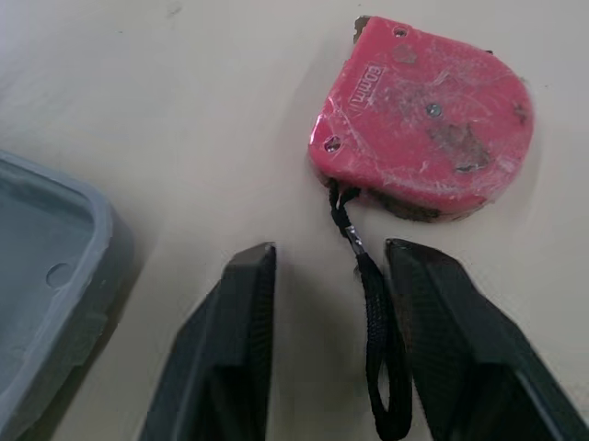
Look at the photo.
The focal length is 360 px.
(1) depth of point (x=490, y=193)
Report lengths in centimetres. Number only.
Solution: 9.4
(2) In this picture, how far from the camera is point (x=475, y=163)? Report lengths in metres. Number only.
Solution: 0.097
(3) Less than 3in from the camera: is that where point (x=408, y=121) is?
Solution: No.
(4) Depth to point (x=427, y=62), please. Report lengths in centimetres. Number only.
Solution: 10.9
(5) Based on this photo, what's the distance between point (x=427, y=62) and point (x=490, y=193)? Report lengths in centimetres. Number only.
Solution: 4.5
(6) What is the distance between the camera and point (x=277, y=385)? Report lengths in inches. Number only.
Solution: 3.5
